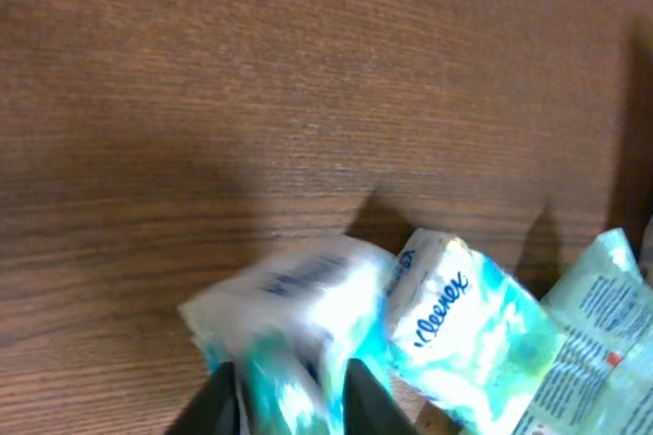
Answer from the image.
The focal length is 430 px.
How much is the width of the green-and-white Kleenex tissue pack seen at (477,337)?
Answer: about 5.3 cm
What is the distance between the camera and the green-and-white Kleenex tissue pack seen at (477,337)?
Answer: about 15.1 cm
